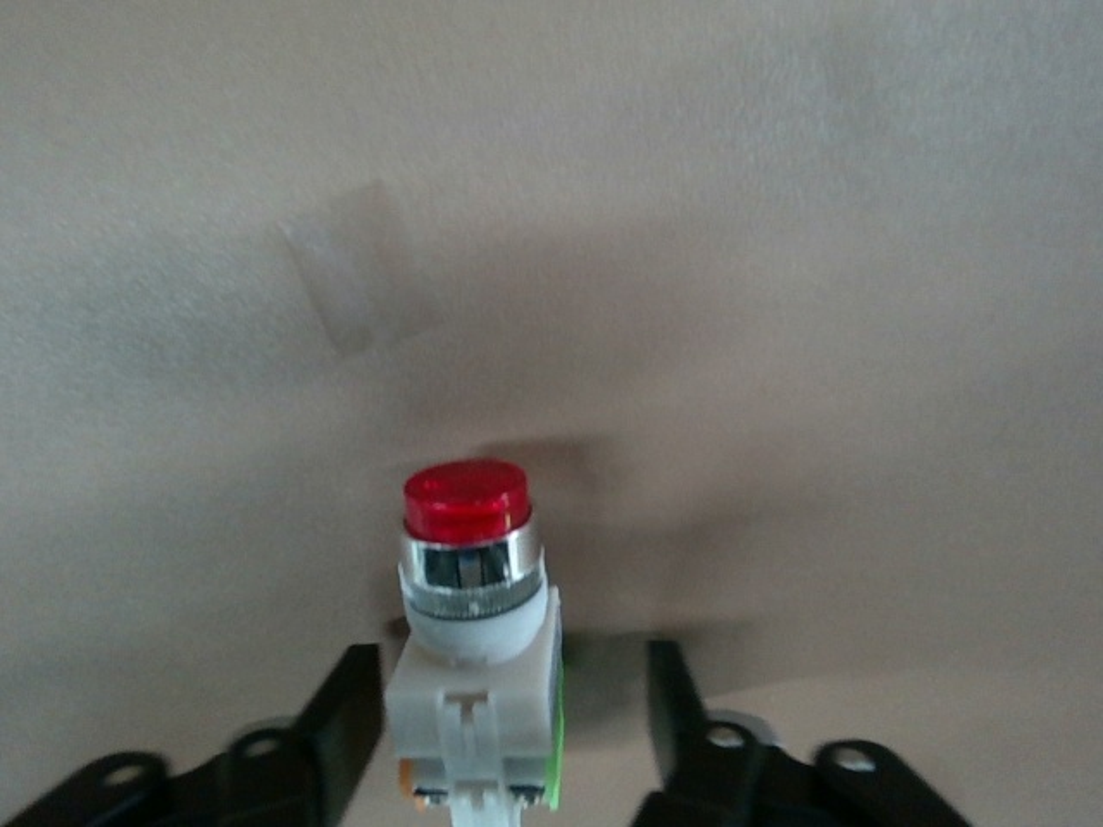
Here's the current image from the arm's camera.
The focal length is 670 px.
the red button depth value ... 11.9 centimeters.
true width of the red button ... 2.2 centimeters.
